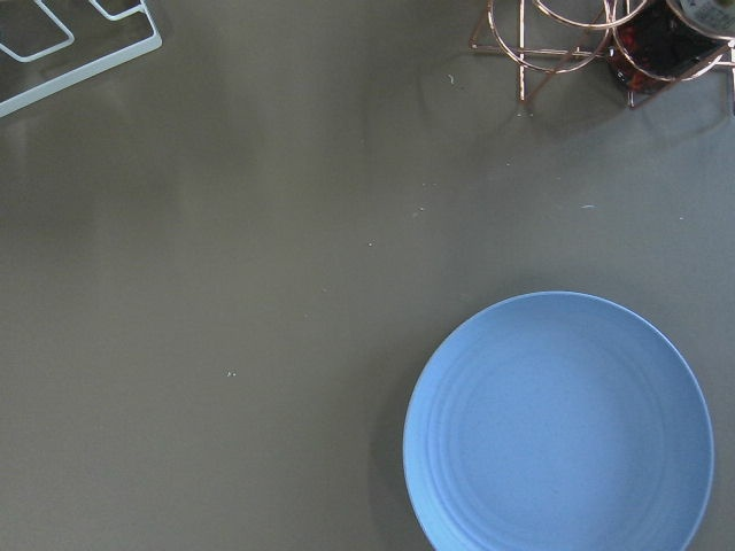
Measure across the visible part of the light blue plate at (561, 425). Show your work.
Physical size ≈ 22.1 cm
Opposite edges: (405, 421), (710, 421)
Apparent size = 710 - 405 = 305 px
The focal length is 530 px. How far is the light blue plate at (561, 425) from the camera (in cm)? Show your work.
Depth = focal length × physical size / apparent size = 530 × 22.1 / 305 = 38.4 cm
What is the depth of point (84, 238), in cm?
40.6
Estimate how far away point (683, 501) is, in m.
0.384
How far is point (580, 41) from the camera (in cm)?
41.4
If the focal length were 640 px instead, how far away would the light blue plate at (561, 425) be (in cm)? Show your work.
Depth = focal length × physical size / apparent size = 640 × 22.1 / 305 = 46.4 cm
